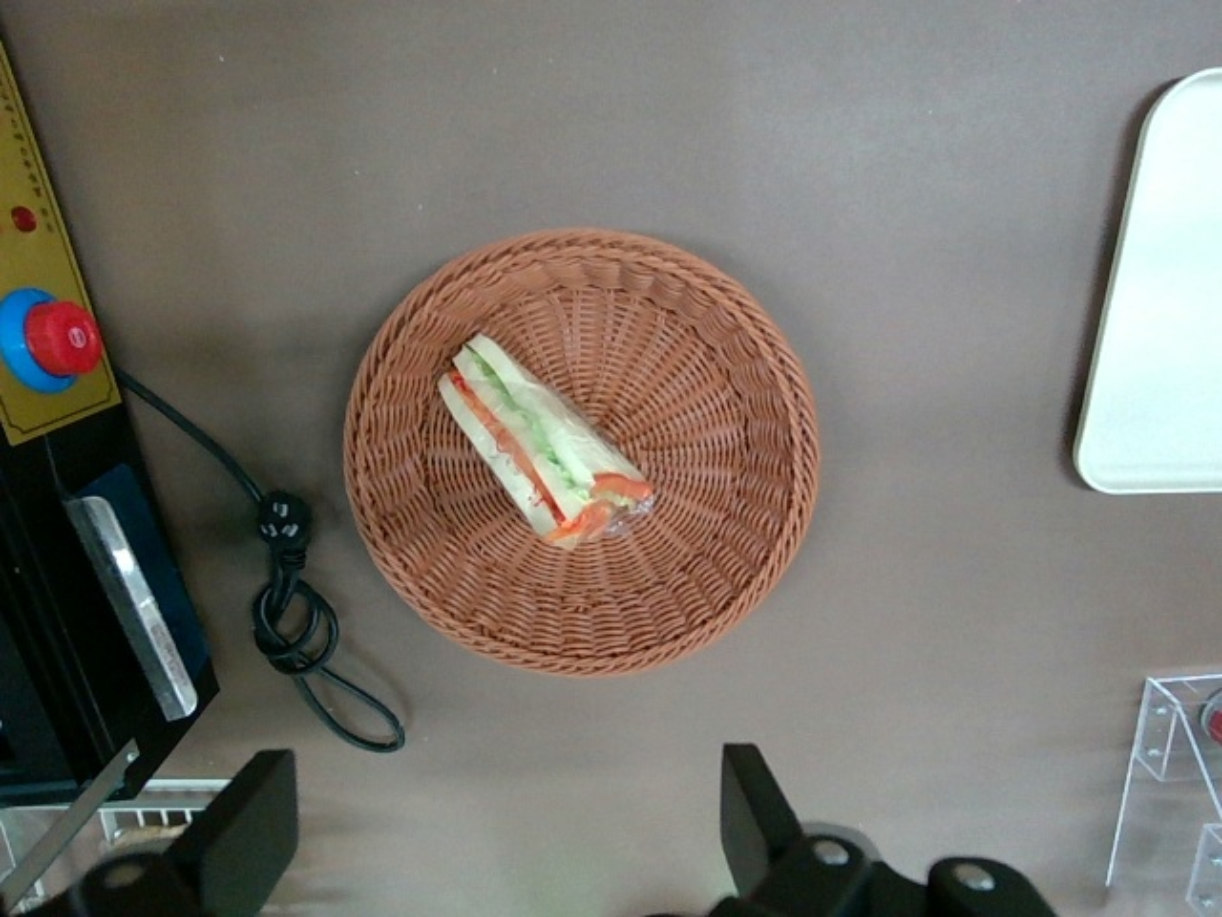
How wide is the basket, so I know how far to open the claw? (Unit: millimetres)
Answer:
The real width of the basket is roughly 289 millimeters.
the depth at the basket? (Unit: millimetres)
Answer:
From the lens, the basket is about 475 millimeters away.
